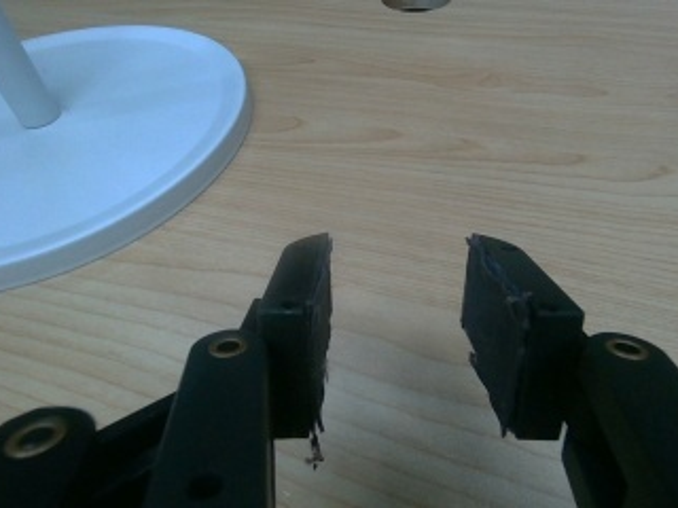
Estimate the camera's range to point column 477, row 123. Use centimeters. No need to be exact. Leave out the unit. 22
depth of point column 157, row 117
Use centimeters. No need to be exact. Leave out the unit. 23
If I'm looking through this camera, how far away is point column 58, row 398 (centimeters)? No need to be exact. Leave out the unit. 15
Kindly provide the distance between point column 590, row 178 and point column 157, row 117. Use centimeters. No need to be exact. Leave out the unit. 20
